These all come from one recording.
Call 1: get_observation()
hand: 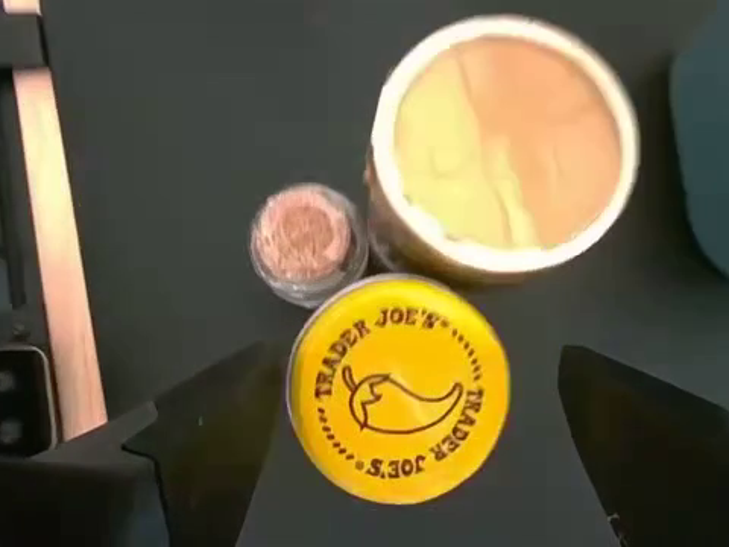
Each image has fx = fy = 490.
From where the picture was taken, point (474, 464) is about 0.103 m away.
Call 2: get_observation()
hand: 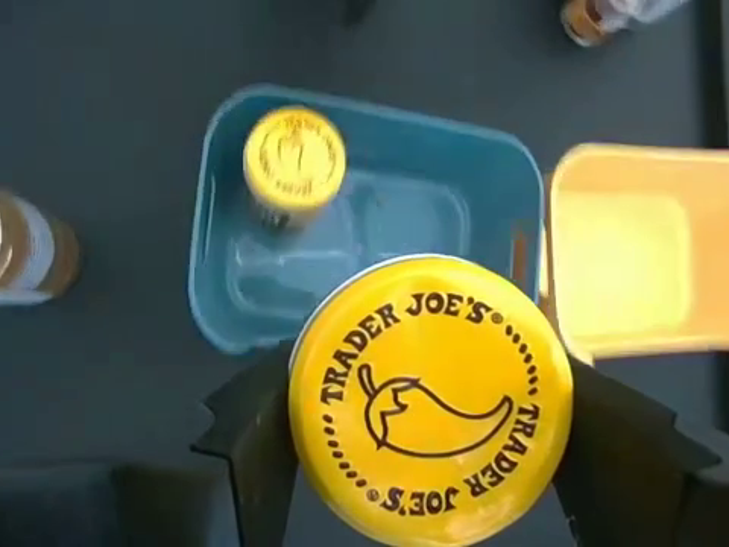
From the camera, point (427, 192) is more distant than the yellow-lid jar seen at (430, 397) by 0.296 m.
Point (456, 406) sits 0.079 m from the camera.
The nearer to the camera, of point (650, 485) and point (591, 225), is point (650, 485).
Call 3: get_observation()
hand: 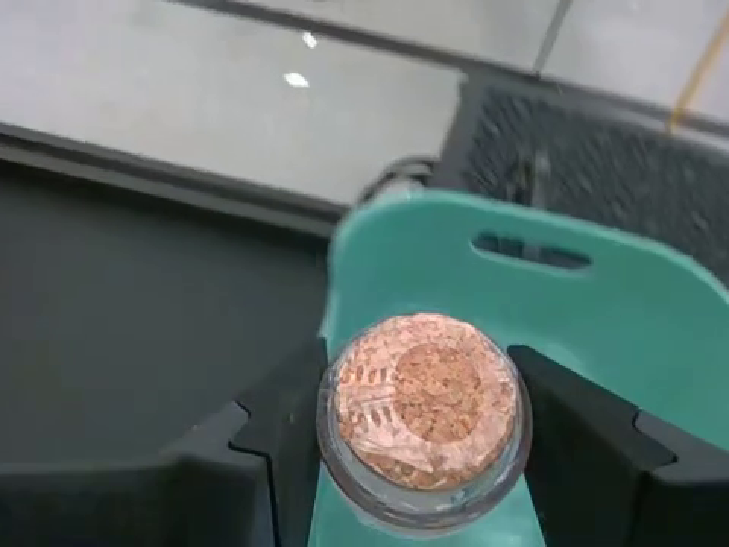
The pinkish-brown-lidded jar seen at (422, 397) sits 0.081 m from the camera.
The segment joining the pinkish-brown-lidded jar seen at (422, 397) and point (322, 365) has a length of 0.019 m.
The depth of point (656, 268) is 0.170 m.
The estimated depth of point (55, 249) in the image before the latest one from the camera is 0.274 m.
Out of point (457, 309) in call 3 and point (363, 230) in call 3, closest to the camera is point (363, 230) in call 3.
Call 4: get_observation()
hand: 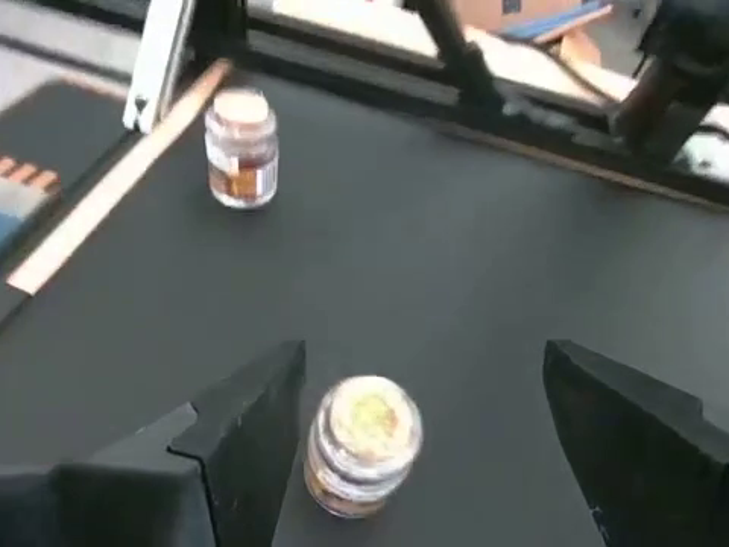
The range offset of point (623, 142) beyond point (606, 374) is 0.299 m.
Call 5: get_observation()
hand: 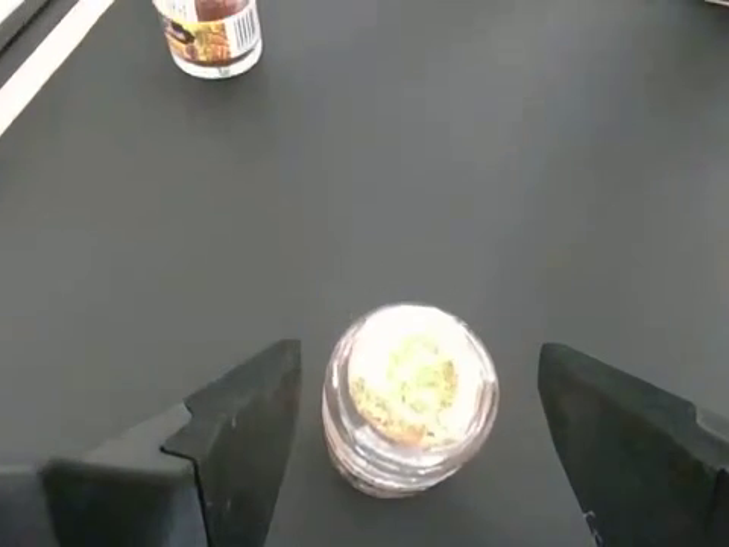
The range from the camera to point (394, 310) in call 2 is 0.080 m.
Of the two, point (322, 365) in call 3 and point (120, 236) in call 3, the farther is point (120, 236) in call 3.
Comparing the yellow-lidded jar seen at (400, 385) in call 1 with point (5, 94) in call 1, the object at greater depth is point (5, 94) in call 1.
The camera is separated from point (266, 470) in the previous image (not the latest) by 0.081 m.
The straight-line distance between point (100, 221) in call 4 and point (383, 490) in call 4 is 0.215 m.
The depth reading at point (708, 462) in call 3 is 0.059 m.
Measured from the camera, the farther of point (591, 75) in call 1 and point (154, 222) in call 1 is point (154, 222) in call 1.
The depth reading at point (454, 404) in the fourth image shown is 0.245 m.
